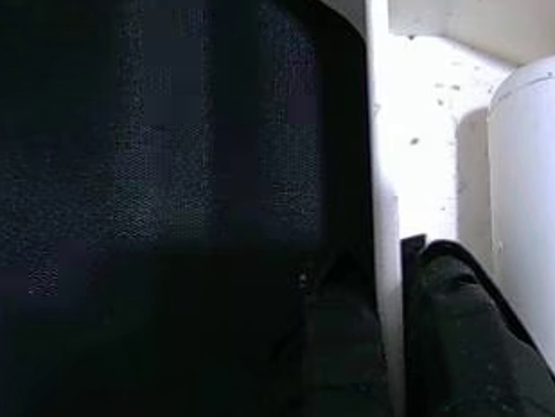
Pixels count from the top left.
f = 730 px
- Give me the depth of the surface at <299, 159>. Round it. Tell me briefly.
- The camera sees the surface at <299, 159> at a depth of 12 cm.
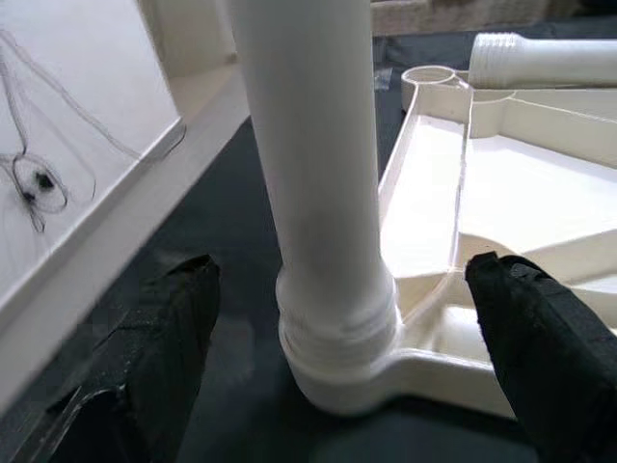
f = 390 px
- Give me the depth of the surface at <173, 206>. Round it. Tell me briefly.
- The camera sees the surface at <173, 206> at a depth of 34 cm.
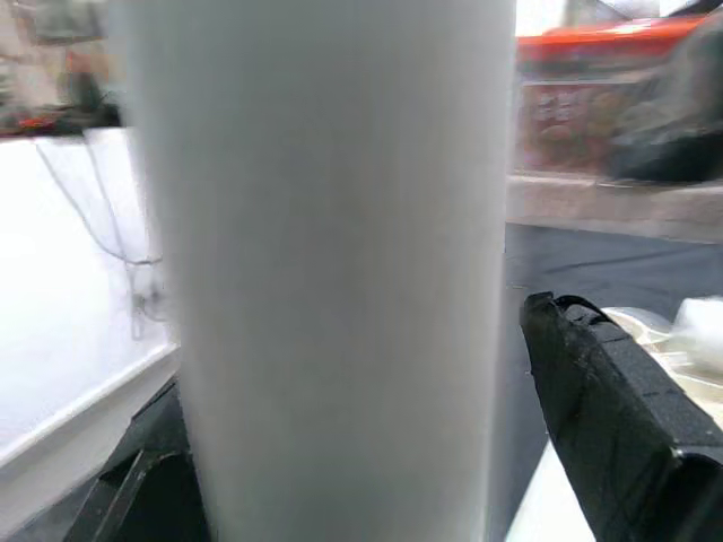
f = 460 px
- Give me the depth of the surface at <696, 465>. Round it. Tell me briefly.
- The camera sees the surface at <696, 465> at a depth of 6 cm.
